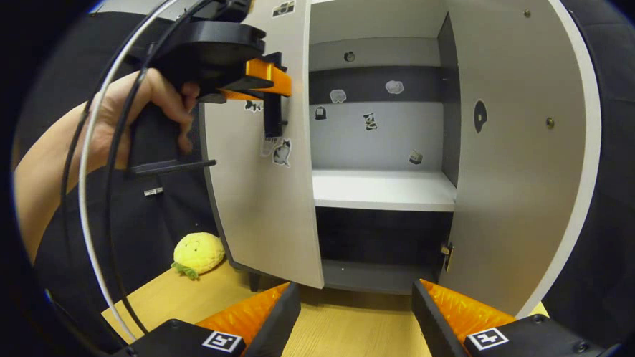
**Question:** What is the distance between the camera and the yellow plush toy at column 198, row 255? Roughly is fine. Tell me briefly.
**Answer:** About 554 millimeters from the camera.

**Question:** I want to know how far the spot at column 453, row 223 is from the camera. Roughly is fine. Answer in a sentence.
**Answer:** I'd say 302 millimeters.

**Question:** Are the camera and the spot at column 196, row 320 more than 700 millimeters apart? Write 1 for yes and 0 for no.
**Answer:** 0

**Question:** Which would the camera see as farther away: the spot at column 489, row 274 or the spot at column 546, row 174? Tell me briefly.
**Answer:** The spot at column 489, row 274.

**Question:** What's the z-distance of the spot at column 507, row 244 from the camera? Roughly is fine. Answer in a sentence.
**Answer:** The camera is 129 millimeters from the spot at column 507, row 244.

